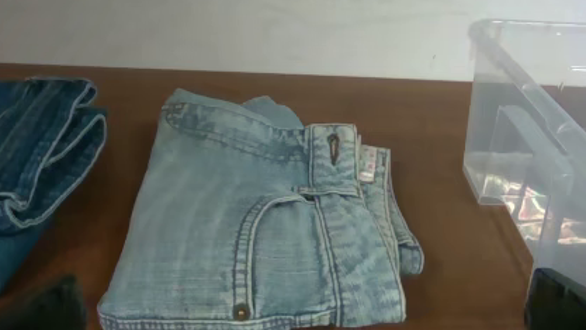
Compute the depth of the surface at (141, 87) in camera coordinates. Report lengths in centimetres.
~59.0 centimetres.

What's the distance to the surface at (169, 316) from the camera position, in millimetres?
~260 millimetres.

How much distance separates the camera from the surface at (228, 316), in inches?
~10.1 inches.

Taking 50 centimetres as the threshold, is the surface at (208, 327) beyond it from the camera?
No.

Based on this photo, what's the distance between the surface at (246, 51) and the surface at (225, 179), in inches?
~12.2 inches.

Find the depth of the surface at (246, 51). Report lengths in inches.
~24.4 inches.

